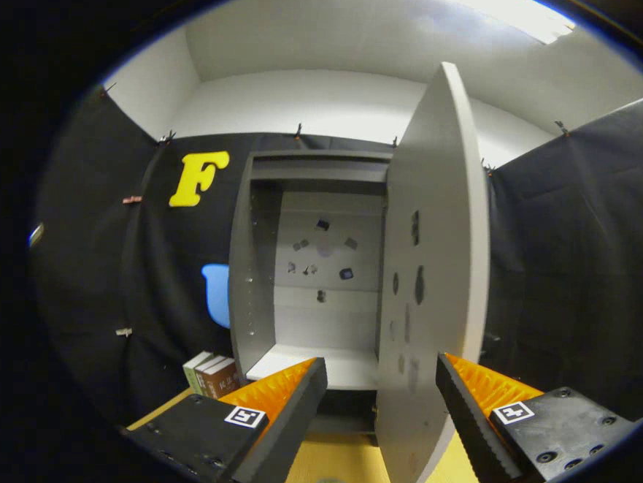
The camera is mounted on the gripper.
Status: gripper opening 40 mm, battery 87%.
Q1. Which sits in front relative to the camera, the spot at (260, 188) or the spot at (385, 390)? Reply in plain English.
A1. The spot at (385, 390) is nearer.

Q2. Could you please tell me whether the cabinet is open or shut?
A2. The cabinet is open.

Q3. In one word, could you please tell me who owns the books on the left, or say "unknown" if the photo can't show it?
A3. Unknown

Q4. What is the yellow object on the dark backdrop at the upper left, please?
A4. It is a large letter F.

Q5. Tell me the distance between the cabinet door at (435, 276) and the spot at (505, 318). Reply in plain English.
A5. It's about 115cm.

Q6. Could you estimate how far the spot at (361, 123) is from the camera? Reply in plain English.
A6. Somewhere near 118cm.

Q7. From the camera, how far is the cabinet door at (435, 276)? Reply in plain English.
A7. The depth is 21cm.

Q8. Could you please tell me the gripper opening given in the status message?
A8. The gripper opening is given as 40 mm.

